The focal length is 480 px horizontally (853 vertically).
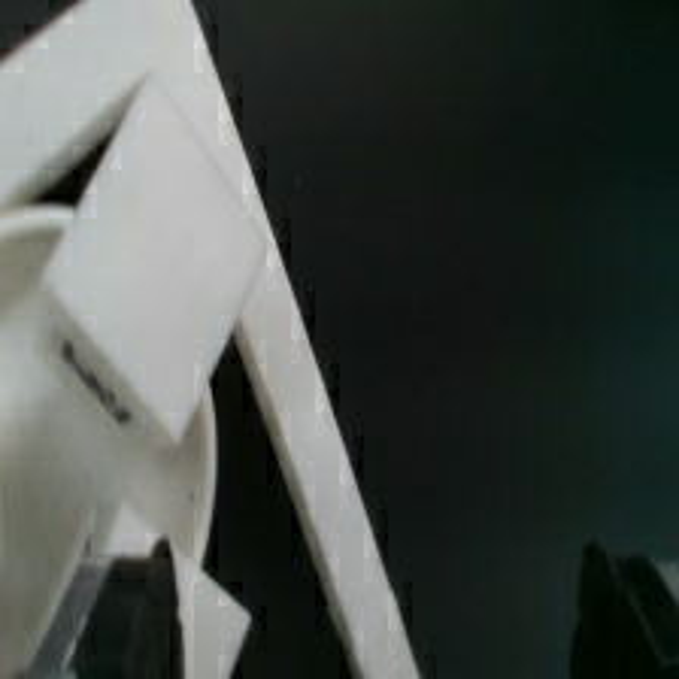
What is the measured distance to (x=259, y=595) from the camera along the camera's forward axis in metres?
0.214

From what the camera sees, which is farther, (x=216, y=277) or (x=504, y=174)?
(x=504, y=174)

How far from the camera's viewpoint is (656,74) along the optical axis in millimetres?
320

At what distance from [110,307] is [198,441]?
0.091 m

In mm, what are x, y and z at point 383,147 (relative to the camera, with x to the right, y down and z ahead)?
(19, -52, 234)

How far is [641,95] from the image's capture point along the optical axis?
0.314m

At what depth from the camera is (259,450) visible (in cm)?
21.2

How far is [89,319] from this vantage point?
102 mm

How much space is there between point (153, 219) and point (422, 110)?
0.167 meters

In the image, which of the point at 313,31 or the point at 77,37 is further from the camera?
the point at 313,31

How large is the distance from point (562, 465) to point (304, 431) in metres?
0.184

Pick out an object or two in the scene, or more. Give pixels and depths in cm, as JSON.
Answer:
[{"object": "white leg block", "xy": [147, 268], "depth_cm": 10.7}, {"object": "long white strip", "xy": [304, 395], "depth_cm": 18.8}]

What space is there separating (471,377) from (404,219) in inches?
2.51

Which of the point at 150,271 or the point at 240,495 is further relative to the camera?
the point at 240,495

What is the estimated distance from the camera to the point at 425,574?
0.830ft

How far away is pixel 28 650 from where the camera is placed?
0.167 m

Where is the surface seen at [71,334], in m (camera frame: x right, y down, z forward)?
(-0.062, 0.000, 0.109)

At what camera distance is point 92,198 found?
0.102 m
